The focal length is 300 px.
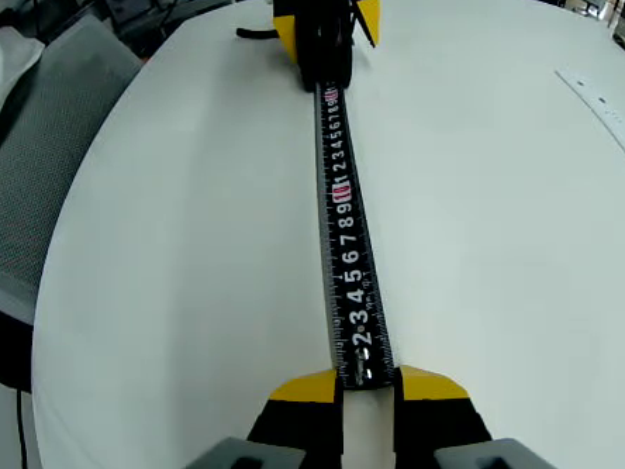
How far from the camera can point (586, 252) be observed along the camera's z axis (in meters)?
0.125

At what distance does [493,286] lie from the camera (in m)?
0.131

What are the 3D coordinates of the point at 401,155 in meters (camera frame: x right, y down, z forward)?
(0.057, -0.052, 0.184)

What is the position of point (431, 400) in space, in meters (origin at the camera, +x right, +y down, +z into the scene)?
(0.034, 0.052, 0.076)

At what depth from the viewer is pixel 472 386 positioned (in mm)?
110

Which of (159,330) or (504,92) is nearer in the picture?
(159,330)

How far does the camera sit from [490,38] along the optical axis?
27.2 cm

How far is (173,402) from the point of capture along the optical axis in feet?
0.429

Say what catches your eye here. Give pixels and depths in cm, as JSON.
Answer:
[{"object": "case", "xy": [316, 31], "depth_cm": 19.1}, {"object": "blade", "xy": [344, 228], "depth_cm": 15.2}]

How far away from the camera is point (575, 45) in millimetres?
272

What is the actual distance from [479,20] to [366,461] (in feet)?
1.708

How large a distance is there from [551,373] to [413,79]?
0.819ft

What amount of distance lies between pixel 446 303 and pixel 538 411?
0.254ft

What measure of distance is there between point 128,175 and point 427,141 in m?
0.250

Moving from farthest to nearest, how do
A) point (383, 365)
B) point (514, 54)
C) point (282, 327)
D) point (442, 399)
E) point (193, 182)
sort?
point (514, 54), point (193, 182), point (282, 327), point (383, 365), point (442, 399)

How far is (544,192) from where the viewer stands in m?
0.152

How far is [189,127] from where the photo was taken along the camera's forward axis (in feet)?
0.800

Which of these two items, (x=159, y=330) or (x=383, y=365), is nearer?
(x=383, y=365)
